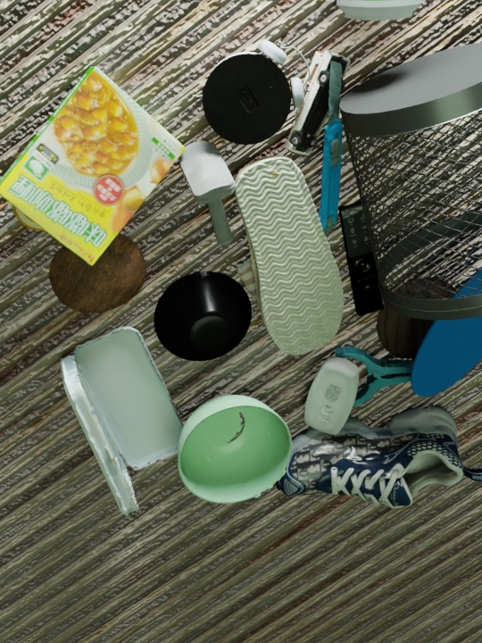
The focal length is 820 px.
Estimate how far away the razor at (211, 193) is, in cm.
92.7
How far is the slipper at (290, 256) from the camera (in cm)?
97.6
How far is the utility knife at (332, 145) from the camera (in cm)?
92.8
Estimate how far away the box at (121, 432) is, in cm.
100.8
